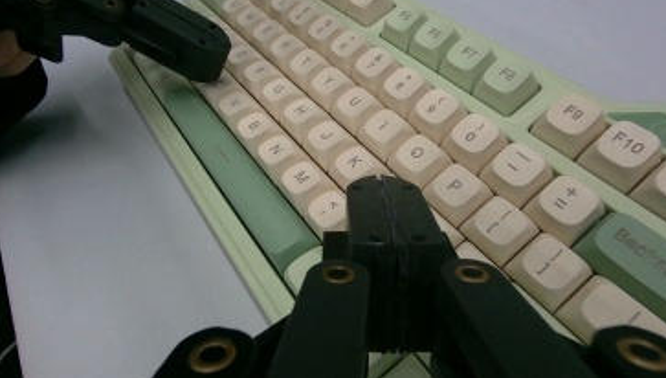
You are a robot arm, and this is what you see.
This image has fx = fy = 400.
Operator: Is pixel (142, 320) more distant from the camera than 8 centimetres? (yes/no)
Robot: Yes.
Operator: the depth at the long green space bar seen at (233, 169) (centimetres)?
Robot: About 16.5 centimetres.
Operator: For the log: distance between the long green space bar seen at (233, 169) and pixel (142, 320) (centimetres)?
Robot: About 7.4 centimetres.
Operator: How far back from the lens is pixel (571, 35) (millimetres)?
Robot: About 202 millimetres.
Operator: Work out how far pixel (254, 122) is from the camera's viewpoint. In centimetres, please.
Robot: About 17.5 centimetres.
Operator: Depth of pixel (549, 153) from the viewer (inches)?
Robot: About 5.3 inches.
